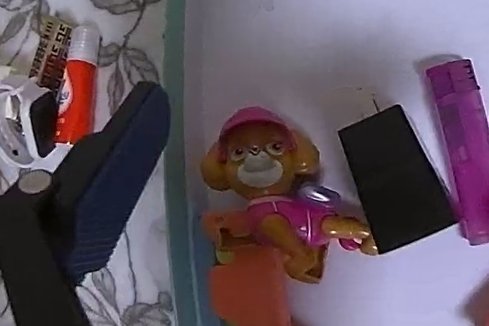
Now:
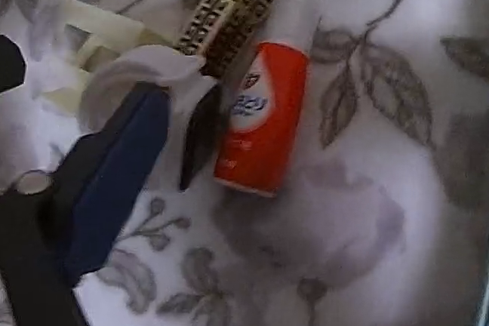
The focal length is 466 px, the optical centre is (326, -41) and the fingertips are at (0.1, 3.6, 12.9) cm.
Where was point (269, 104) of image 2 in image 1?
[71, 95]
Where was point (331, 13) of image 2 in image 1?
[106, 34]
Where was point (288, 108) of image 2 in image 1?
[83, 95]
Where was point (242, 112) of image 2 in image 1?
[60, 102]
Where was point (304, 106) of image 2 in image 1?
[98, 92]
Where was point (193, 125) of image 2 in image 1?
[40, 117]
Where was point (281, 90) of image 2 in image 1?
[77, 86]
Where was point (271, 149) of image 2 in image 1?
[77, 121]
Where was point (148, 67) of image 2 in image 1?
[6, 88]
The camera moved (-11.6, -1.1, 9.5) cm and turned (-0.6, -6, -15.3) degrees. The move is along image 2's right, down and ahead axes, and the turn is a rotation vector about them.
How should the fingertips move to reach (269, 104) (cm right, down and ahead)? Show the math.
Match in image 1: (71, 95)
Lens distortion: too large to triangulate
Depth ~ 14.6 cm
Right of the camera ~ -1.8 cm
Down from the camera ~ 4.7 cm
From the fingertips = (right, down, depth) - fingertips = (-1.8, 4.7, 14.6) - (0.1, 3.6, 12.9) = (-1.9, 1.1, 1.7) cm
Is that point where the fingertips would close? maybe
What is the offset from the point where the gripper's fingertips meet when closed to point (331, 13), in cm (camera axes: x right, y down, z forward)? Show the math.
Match in image 1: (106, 34)
Lens distortion: too large to triangulate
Depth ~ 17.9 cm
Right of the camera = (x - centre x) * depth / focal length = (331 - 326) * 17.9 / 466 = 0.2 cm
Down from the camera = (y - centre y) * depth / focal length = (13 - (-41)) * 17.9 / 466 = 2.1 cm
From the fingertips = (right, down, depth) - fingertips = (0.2, 2.1, 17.9) - (0.1, 3.6, 12.9) = (0.1, -1.5, 5.0) cm
Is that point where the fingertips would close? no
